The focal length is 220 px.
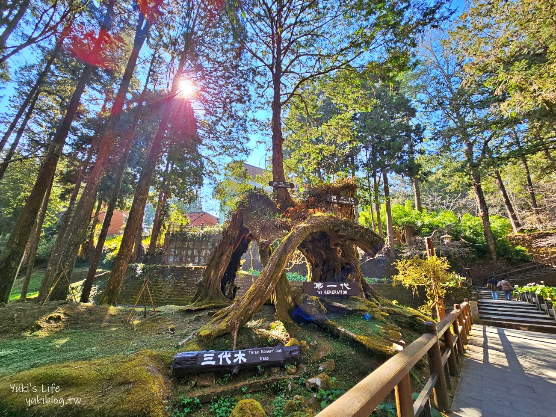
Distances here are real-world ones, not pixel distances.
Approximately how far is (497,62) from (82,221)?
47.9ft

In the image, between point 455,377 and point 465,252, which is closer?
point 455,377

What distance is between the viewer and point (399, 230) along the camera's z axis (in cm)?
1630

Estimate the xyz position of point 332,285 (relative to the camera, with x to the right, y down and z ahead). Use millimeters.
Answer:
(963, 1359, 3855)

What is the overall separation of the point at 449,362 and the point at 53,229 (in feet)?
80.2

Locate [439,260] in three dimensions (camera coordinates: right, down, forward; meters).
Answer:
(4.78, 1.53, 6.47)

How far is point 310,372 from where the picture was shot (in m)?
3.12

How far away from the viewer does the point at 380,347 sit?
3611mm

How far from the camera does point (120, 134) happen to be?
10320mm

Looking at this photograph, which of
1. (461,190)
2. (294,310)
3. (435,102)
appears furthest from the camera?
(461,190)

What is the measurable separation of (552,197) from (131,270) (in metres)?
19.6

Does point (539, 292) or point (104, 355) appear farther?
point (539, 292)

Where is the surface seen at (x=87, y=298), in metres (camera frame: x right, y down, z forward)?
(-6.30, 2.99, 7.24)

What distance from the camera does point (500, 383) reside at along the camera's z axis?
316cm

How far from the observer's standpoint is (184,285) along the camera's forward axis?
1059 centimetres

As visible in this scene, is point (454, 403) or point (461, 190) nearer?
point (454, 403)

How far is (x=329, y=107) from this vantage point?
16.2m

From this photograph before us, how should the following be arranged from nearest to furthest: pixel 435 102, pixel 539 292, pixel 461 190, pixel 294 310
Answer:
pixel 294 310
pixel 539 292
pixel 435 102
pixel 461 190

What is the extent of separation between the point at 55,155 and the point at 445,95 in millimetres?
20760

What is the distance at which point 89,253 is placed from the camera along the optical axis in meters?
16.6

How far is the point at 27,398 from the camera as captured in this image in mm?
1931

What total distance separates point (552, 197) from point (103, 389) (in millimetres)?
15360

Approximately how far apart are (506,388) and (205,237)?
44.6 feet
